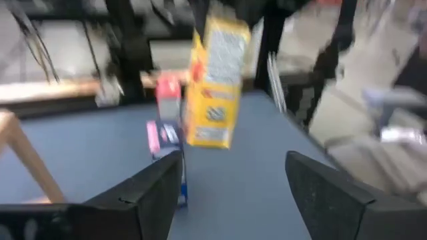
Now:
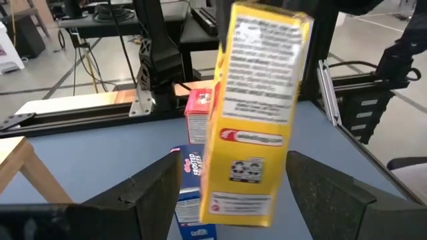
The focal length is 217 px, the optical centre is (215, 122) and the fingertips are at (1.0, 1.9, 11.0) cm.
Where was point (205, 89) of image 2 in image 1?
[172, 77]
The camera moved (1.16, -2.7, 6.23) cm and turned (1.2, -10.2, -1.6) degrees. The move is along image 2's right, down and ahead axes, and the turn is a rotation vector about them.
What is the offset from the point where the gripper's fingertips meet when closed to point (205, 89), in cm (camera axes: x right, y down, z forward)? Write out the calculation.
In image 1: (172, 77)
Lens distortion: small
With the camera's turn undone = (172, 77) rotated by (-1.2, 10.2, 1.6) degrees = (212, 82)
Parallax in x = 212 - 205 = 7 px, too small to triangulate
Depth ≈ 36.5 cm
Right of the camera = (x - centre x) × depth / focal length = (205 - 215) × 36.5 / 217 = -1.7 cm
Down from the camera = (y - centre y) × depth / focal length = (89 - 122) × 36.5 / 217 = -5.6 cm
Offset = (right, down, depth) - fingertips = (-1.7, -5.6, 36.5) - (1.0, 1.9, 11.0) = (-2.7, -7.5, 25.5) cm
If I closed now, would that point be between the fingertips? no
